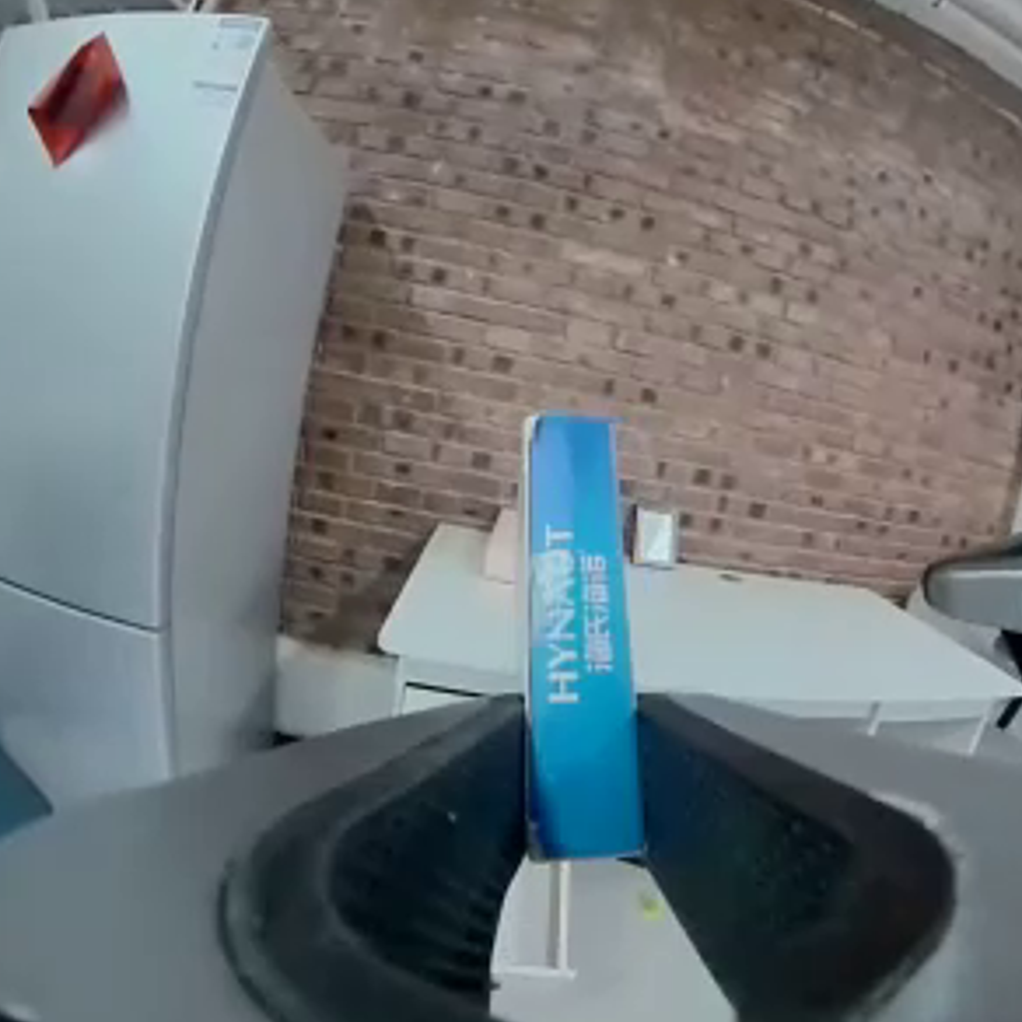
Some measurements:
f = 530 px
<question>What's the actual width across the box (cm)? Use a full sentence.</question>
<answer>The width of the box is 2.3 centimeters.</answer>
<question>How much distance separates the camera from the box (cm)? Use a full sentence.</question>
<answer>From where the picture was taken, the box is about 11.3 centimeters away.</answer>
